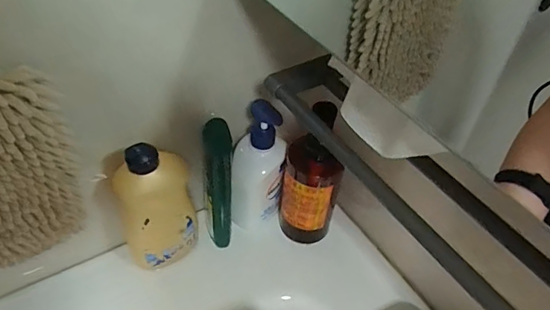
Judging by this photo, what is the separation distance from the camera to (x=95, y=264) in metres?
0.574

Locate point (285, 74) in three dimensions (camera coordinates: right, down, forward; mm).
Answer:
(11, -84, 456)

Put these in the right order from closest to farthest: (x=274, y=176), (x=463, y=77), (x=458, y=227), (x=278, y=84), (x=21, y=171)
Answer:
(x=21, y=171) → (x=278, y=84) → (x=458, y=227) → (x=274, y=176) → (x=463, y=77)

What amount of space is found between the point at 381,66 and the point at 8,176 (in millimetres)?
440

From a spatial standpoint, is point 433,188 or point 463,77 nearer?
point 433,188

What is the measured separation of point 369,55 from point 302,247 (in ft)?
0.906

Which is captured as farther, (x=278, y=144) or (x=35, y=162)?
(x=278, y=144)

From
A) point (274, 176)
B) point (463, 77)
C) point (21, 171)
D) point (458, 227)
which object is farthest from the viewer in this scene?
point (463, 77)

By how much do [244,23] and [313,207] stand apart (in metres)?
0.238

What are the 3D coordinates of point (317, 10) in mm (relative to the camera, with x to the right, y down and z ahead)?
(58, -197, 593)

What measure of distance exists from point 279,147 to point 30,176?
27.2 cm

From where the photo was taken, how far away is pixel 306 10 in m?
0.589

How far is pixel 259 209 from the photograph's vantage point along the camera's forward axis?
23.76 inches

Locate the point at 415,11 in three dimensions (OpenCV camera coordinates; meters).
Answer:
(0.171, -0.174, 0.530)

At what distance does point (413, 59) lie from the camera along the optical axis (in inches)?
23.32

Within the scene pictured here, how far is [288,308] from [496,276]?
0.252 metres

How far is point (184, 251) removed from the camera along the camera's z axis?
568 mm

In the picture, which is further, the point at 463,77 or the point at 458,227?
the point at 463,77

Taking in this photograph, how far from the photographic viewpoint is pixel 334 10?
1.976ft

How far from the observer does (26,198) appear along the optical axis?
0.388 m

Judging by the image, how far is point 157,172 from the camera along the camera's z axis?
0.456 metres

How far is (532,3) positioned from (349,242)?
60.1cm

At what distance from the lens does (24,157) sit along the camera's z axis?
14.26 inches
